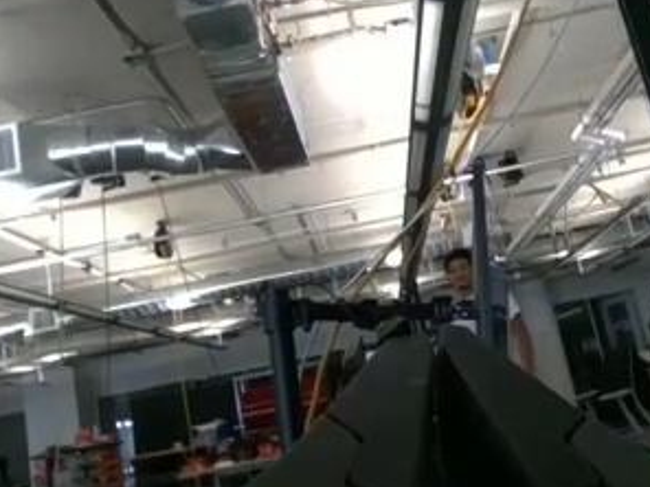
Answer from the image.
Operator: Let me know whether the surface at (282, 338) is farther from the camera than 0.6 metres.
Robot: yes
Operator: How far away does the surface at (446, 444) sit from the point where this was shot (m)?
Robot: The surface at (446, 444) has a depth from the camera of 0.1 metres.
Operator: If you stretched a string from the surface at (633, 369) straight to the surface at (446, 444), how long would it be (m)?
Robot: Taking depth into account, the surface at (633, 369) and the surface at (446, 444) are 4.6 metres apart.
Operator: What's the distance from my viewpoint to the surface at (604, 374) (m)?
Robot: The estimated depth of the surface at (604, 374) from the camera is 4.2 metres.
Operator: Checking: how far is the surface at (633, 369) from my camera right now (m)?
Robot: The range from the camera to the surface at (633, 369) is 4.2 metres.
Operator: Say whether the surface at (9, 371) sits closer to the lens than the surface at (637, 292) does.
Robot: no
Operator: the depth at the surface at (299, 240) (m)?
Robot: The depth at the surface at (299, 240) is 5.4 metres.
